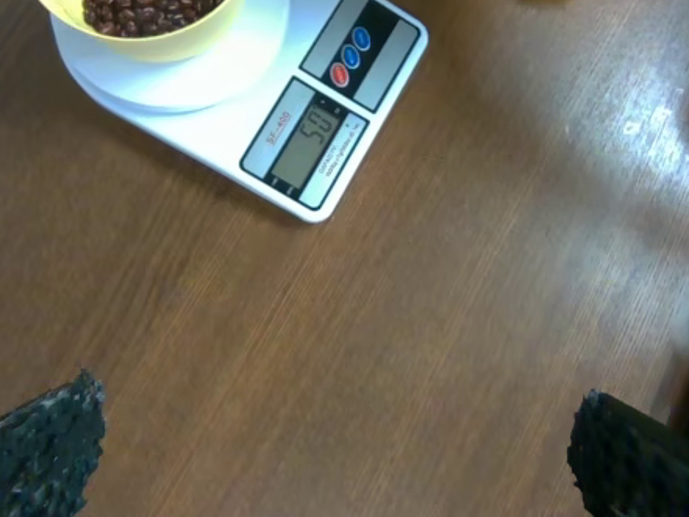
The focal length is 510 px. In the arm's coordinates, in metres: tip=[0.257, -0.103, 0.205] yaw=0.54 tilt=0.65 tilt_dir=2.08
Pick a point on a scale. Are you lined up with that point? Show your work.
Scale: at (274, 105)
Going straight down, the gripper lands at: (336, 360)
Gap right in the image ~ -0.040 m
Gap up in the image ~ 0.153 m
Image right, in the arm's axes = (cos(yaw), sin(yaw)) = (cos(0.54), sin(0.54)) = (0.858, 0.514)
Image up, in the arm's axes = (-sin(yaw), cos(yaw)) = (-0.514, 0.858)
Move = gap right * image right + gap up * image up = -0.040 * (0.858, 0.514) + 0.153 * (-0.514, 0.858) = (-0.113, 0.111) m
Target = tip + move = (0.257, -0.103) + (-0.113, 0.111) = (0.144, 0.008) m
Distance to move = sqrt((-0.113)**2 + 0.111**2) = 0.158 m
Lined up (within 0.02 m)? 0.158 >= 0.02, so no
